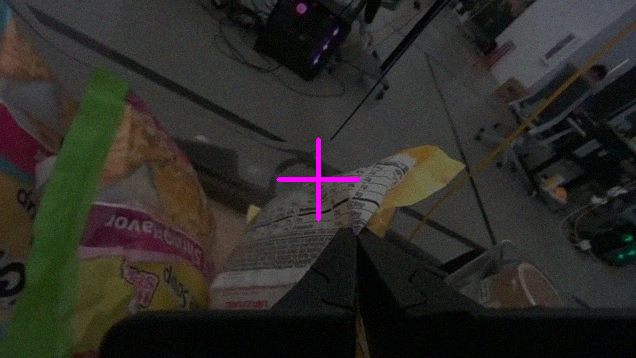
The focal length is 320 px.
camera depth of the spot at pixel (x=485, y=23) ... 5.6 m
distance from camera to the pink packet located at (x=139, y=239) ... 0.1 m
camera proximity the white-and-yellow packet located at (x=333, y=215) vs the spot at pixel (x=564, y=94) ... the white-and-yellow packet located at (x=333, y=215)
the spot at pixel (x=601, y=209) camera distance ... 3.6 m
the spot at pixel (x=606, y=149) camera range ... 3.3 m
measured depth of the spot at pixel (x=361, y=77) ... 2.9 m
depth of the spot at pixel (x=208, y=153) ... 0.3 m
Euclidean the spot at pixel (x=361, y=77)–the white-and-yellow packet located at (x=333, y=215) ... 3.0 m
